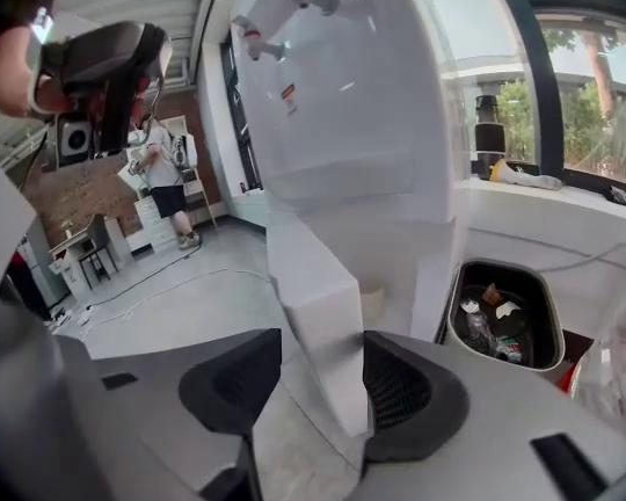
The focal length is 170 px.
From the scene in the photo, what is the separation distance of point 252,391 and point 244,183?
2480mm

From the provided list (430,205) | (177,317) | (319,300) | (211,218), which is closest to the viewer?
(319,300)

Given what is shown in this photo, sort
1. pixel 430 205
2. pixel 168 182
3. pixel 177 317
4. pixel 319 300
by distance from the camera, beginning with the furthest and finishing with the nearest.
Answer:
pixel 168 182 > pixel 177 317 > pixel 430 205 > pixel 319 300

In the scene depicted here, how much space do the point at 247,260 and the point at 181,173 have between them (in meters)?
1.705

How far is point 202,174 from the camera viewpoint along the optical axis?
2.636 metres

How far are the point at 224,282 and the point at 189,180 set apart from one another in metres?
2.226

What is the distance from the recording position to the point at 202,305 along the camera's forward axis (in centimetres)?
77.4

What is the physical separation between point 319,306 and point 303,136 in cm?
23.6

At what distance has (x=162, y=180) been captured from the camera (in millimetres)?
1623

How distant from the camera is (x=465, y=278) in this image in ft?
1.064

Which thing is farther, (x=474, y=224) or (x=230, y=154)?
(x=230, y=154)

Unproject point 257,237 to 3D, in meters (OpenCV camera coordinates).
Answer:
(-0.500, -0.120, 1.558)

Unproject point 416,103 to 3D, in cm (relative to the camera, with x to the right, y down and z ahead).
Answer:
(8.1, -11.6, 10.0)

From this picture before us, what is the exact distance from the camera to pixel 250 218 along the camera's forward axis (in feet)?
5.690

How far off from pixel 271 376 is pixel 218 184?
330.8 centimetres

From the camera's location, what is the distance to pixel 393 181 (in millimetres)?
153

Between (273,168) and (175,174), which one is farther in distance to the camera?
(175,174)

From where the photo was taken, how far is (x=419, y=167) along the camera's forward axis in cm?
13.0

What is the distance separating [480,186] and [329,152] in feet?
1.248

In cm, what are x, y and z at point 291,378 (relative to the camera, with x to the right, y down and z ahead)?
(-5.3, 30.2, 36.2)

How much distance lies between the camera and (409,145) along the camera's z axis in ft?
0.423

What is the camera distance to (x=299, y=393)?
32.4 centimetres

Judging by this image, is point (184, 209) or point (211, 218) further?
point (211, 218)
